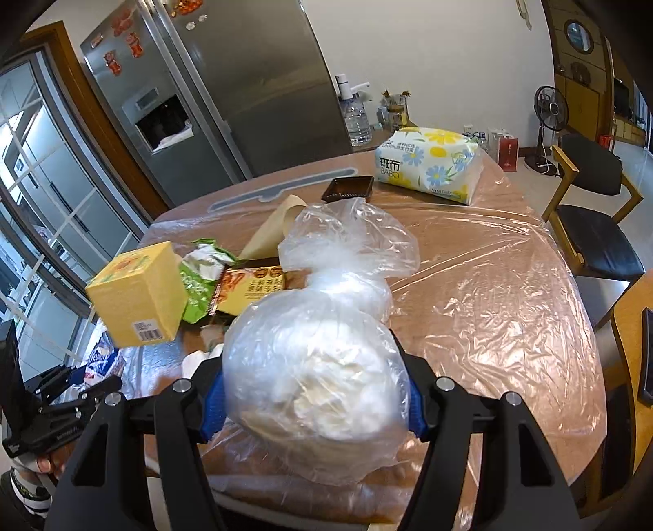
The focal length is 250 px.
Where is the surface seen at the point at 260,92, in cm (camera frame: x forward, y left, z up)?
(74.7, 20.7, 68.5)

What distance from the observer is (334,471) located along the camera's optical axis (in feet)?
0.25

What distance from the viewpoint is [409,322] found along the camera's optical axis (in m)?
0.18

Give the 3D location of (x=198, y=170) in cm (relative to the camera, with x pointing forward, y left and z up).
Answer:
(100.0, 54.1, 48.3)

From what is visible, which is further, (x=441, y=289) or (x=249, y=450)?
(x=441, y=289)

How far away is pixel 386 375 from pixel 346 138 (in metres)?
1.05

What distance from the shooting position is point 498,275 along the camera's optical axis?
182 millimetres

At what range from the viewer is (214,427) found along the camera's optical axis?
0.07 metres

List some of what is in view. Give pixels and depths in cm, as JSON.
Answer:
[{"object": "yellow snack packet", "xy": [253, 290], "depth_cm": 21.7}, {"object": "plastic-covered wooden table", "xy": [510, 286], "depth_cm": 17.1}, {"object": "flowered tissue pack", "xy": [429, 163], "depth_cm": 24.1}, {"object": "dark tray", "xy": [348, 188], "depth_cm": 29.1}, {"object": "green wrapper", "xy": [200, 282], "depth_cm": 24.9}]

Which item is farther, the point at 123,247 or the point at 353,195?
the point at 123,247

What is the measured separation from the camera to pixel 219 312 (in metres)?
0.22

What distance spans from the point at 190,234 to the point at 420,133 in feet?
1.26

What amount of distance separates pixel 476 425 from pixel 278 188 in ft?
1.30

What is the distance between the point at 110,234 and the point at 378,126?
1.63 metres

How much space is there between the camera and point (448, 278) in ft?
0.65

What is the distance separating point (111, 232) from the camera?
0.91 m

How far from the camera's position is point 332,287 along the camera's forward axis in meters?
0.11

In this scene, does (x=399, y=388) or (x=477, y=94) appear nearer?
(x=399, y=388)
